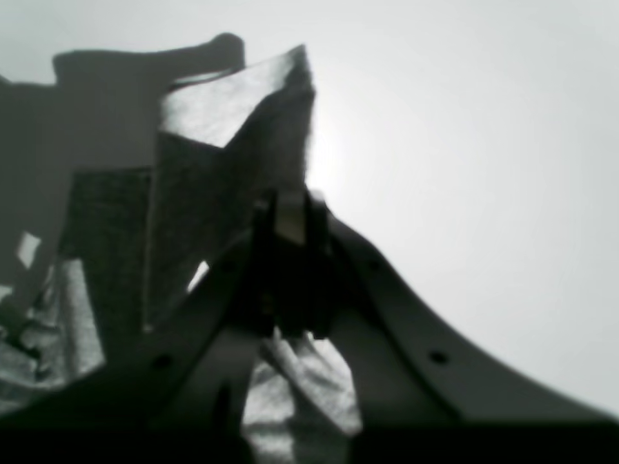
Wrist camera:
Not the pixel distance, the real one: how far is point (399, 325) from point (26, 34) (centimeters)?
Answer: approx 23.5 cm
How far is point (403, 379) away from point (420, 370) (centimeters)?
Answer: Around 0.6 cm, point to point.
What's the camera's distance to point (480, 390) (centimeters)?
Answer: Depth: 5.2 cm.
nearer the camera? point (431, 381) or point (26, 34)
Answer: Going with point (431, 381).
